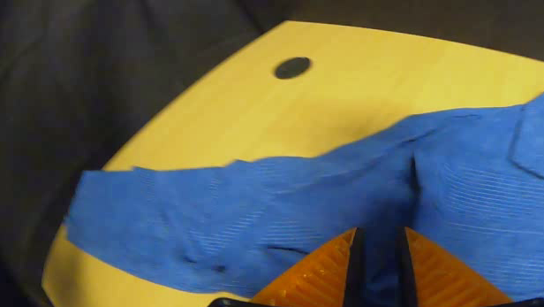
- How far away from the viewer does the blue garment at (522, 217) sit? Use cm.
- Its depth is about 13.9 cm.
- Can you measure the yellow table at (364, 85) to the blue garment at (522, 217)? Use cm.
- Roughly 24.0 cm.
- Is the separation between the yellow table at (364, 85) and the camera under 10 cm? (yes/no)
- No
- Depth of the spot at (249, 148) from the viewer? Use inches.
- It's 12.3 in away.
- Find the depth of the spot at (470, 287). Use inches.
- That's 2.8 in.
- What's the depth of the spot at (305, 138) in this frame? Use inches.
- Approximately 11.5 in.
